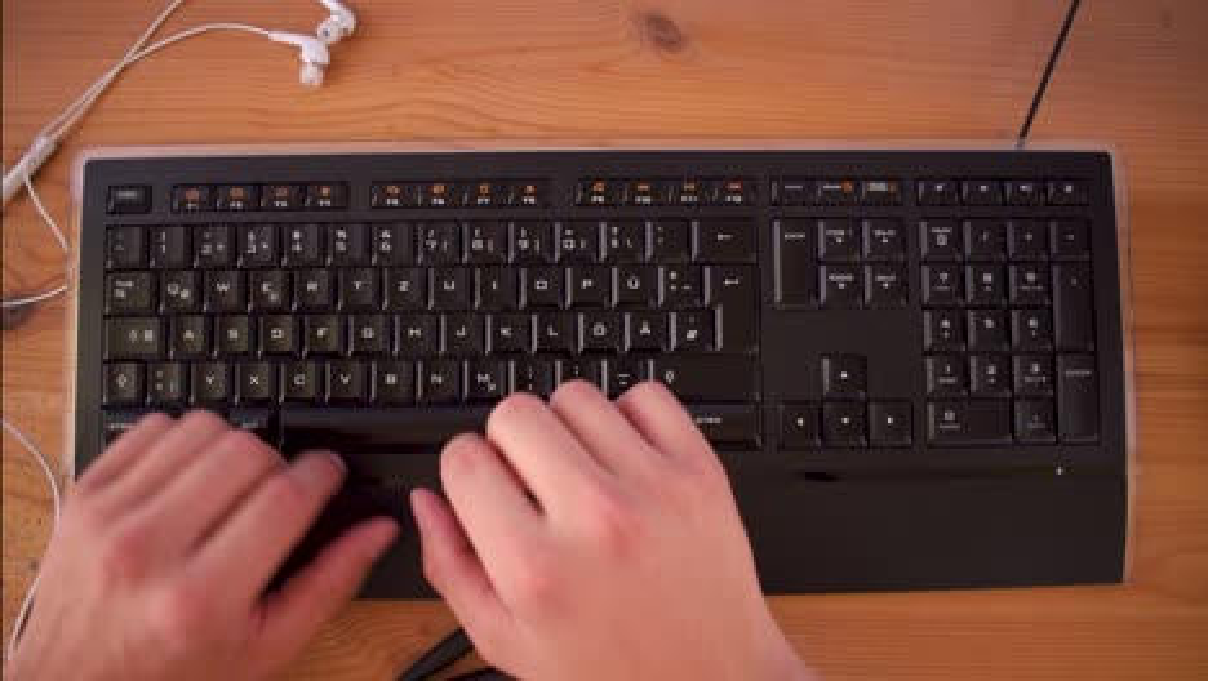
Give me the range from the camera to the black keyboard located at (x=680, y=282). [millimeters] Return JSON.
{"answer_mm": 592}
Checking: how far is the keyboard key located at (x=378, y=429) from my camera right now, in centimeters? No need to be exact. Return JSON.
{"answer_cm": 58}
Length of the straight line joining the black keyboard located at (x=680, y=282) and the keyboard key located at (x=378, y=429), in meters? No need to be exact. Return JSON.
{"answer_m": 0.15}
